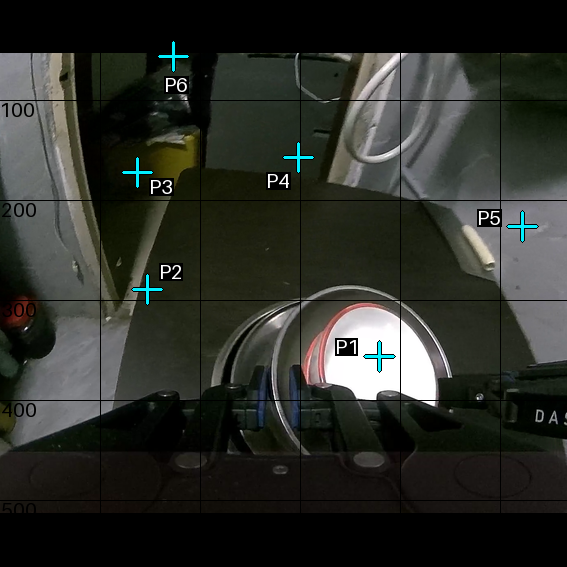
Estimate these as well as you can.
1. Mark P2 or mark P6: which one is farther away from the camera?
mark P6
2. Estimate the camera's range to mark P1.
17.1 cm
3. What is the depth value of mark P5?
34.1 cm
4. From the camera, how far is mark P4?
106.6 cm
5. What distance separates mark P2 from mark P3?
150.3 cm
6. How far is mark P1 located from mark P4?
103.1 cm
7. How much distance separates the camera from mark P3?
145.8 cm
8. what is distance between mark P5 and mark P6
183.4 cm
